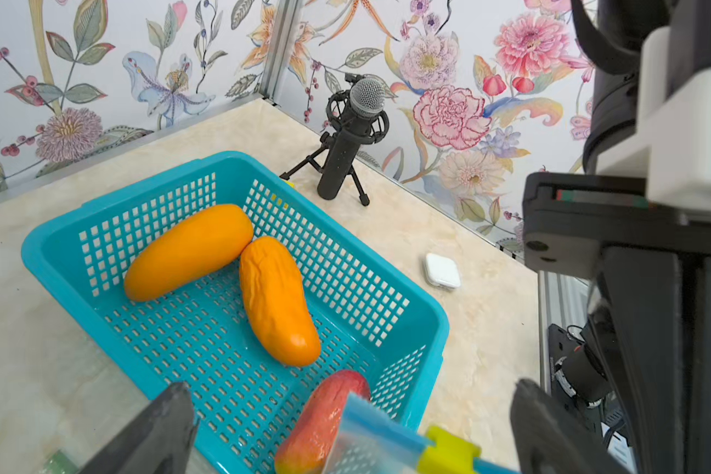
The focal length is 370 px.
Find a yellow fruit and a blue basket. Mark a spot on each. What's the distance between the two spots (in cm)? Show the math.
Yellow fruit: pixel (207, 240), depth ~ 41.0 cm
Blue basket: pixel (185, 338), depth ~ 39.2 cm
Offset in the image plane ~ 9.7 cm
Depth offset = 41.0 - 39.2 = 1.8 cm
Straight-line distance = sqrt(offset in the image plane**2 + depth offset**2) = sqrt(9.7**2 + 1.8**2) = 9.9 cm
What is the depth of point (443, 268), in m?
0.63
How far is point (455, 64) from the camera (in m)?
0.75
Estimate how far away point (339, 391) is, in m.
0.36
